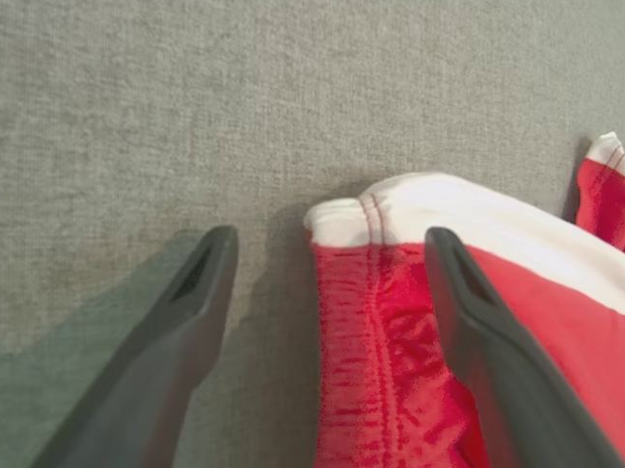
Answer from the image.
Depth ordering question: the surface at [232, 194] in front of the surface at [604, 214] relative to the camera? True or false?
true
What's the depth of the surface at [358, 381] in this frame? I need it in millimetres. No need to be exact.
113
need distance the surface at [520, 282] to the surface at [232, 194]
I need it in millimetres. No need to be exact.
105
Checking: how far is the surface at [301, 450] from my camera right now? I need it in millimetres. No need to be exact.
139
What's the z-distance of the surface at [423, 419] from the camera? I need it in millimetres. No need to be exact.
116
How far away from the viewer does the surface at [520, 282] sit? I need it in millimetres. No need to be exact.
162
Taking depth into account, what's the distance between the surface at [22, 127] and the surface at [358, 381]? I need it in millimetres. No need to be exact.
90
